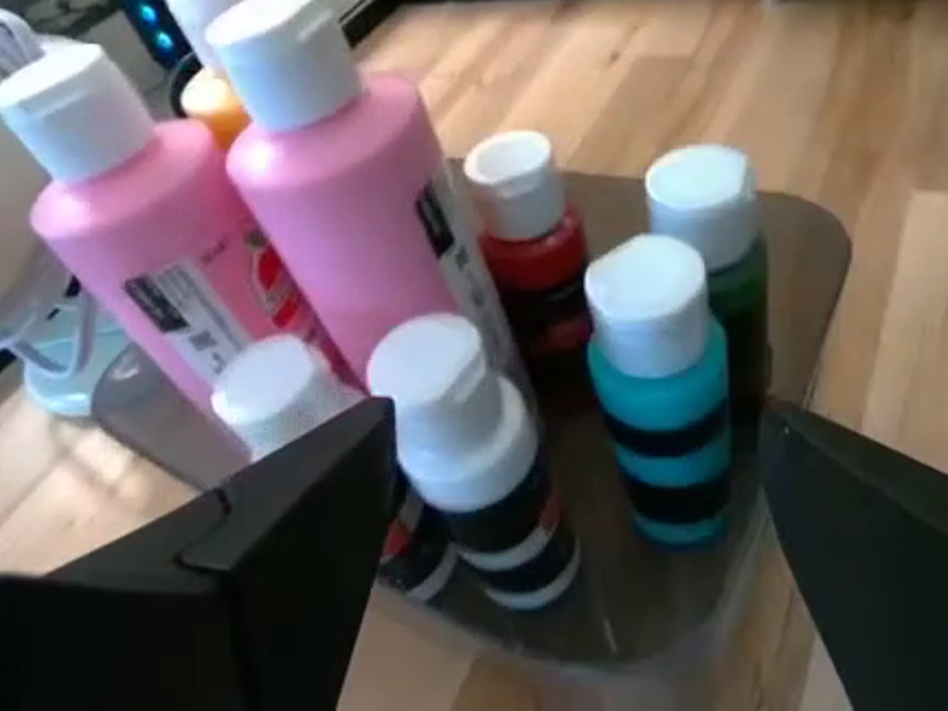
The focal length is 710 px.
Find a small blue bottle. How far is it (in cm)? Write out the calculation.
Location: (659, 374)
Endpoints: (597, 394), (726, 387)
Size in pixels = √((726 − 597)² + (394 − 387)²) = 129 px
True size ≈ 3.1 cm
Distance = focal length × true size / size in pixels = 710 × 3.1 / 129 = 17.1 cm
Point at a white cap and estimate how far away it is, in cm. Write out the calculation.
Location: (646, 281)
Endpoints: (641, 235), (654, 375)
Size in pixels = √((654 − 641)² + (375 − 235)²) = 141 px
True size ≈ 3.2 cm
Distance = focal length × true size / size in pixels = 710 × 3.2 / 141 = 16.1 cm
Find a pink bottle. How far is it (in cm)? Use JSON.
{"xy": [339, 174], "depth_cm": 15.4}
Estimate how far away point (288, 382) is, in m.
0.162
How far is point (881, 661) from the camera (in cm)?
7.7
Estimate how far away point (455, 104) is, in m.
0.452
